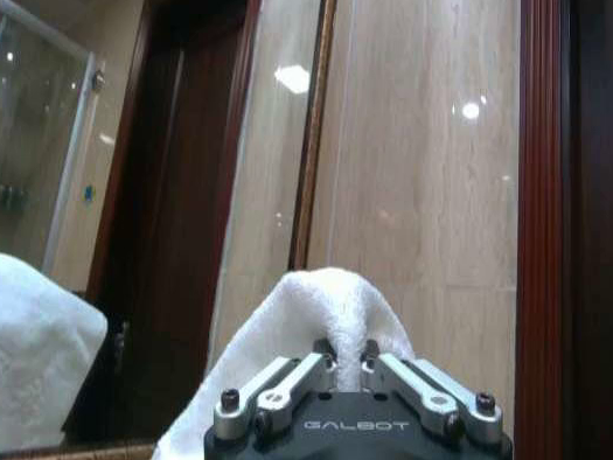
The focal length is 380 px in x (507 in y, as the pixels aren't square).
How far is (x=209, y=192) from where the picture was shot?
4.224ft

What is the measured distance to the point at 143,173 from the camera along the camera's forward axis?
62.53 inches

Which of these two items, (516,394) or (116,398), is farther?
(116,398)

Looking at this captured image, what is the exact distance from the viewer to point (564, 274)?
21.75 inches

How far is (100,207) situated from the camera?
1.61 meters

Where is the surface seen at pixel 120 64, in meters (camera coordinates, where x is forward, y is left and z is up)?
(1.831, 0.874, 0.588)

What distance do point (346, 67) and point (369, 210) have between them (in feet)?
0.90

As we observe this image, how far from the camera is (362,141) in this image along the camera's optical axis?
86.9 centimetres

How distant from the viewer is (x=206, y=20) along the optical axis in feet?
5.18

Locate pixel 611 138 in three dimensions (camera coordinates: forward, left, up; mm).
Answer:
(634, -537, 121)

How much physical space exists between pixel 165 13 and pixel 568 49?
157.8 centimetres

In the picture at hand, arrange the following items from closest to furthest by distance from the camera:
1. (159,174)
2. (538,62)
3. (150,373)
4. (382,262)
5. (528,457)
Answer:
(528,457)
(538,62)
(382,262)
(150,373)
(159,174)

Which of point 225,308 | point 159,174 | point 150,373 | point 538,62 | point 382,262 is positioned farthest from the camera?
point 159,174

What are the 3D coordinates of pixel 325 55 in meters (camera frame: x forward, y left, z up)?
(0.823, -0.043, 0.287)

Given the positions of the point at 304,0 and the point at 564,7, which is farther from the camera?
the point at 304,0

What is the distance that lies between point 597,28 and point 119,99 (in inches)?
68.78

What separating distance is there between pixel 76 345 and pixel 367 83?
2.441 ft

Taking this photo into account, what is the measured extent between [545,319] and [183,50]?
159.1 cm

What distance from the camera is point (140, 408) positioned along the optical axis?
131.6 centimetres

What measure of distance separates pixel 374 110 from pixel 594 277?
0.49m

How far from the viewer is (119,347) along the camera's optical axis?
1.47 meters

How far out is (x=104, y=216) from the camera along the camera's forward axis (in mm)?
1508

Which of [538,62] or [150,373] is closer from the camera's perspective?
[538,62]
